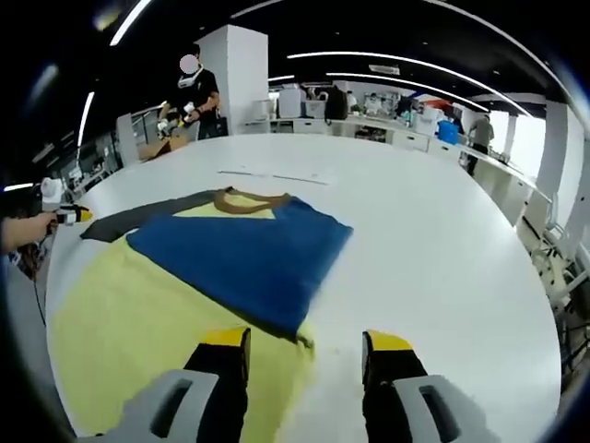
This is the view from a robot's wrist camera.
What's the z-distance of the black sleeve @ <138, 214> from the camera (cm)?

~30 cm

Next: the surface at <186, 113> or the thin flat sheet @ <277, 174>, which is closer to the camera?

the thin flat sheet @ <277, 174>

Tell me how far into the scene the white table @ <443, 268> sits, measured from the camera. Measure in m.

~0.17 m

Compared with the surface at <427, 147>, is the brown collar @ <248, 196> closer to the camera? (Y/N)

Y

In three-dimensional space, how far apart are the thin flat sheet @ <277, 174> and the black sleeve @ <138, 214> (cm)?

~32 cm

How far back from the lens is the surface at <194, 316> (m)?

~0.14 m

